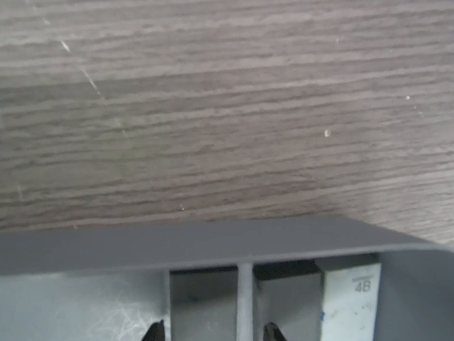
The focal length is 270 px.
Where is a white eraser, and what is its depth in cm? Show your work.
Location: (348, 314)
Endpoints: (320, 315), (376, 314)
Apparent size = √((376 − 320)² + (315 − 314)²) = 56 px
Actual size ≈ 2.3 cm
Depth = focal length × actual size ÷ apparent size = 270 × 2.3 ÷ 56 = 11.1 cm
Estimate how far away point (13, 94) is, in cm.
8.3
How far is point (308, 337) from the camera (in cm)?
10.3
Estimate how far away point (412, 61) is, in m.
0.097
